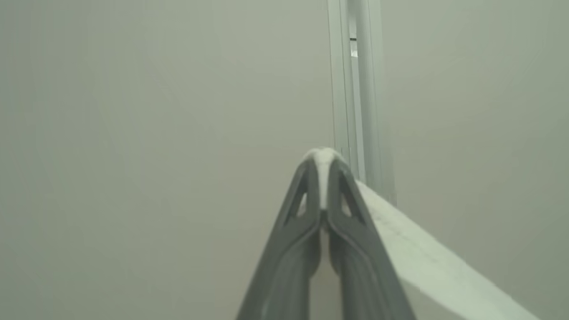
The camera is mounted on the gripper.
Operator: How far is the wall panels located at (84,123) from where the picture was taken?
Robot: Approx. 16.3 in.
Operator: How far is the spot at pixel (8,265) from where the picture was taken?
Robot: Approx. 15.0 in.
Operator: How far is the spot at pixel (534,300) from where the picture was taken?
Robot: Approx. 17.7 in.
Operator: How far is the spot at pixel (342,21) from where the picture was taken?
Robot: Approx. 18.0 in.
